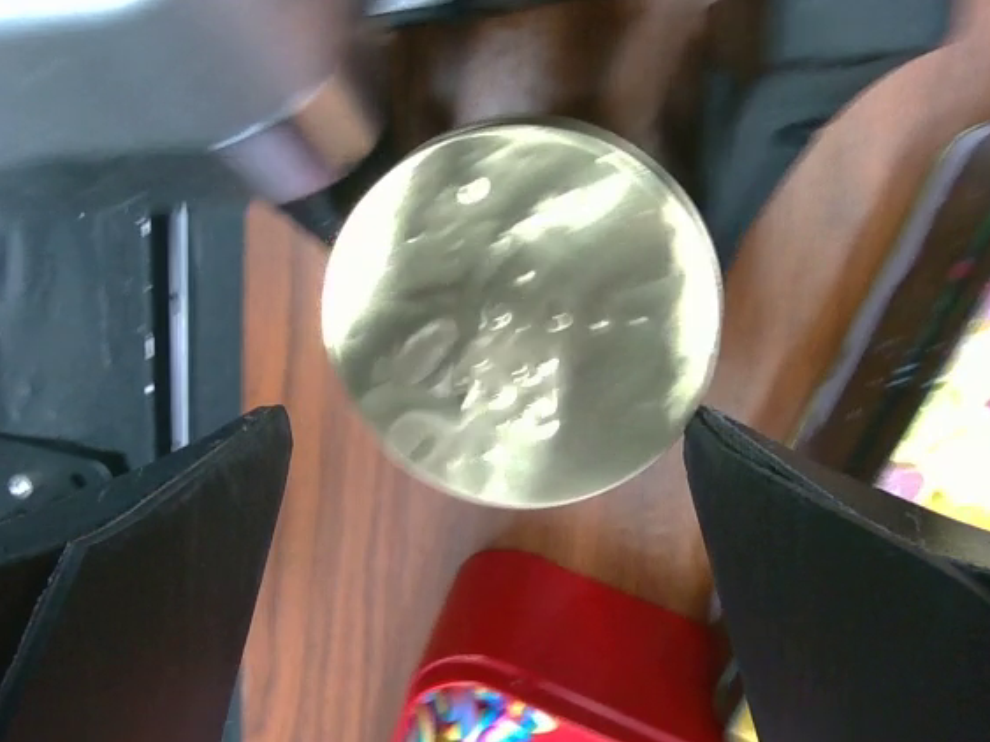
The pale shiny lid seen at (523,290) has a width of 8.2 centimetres.
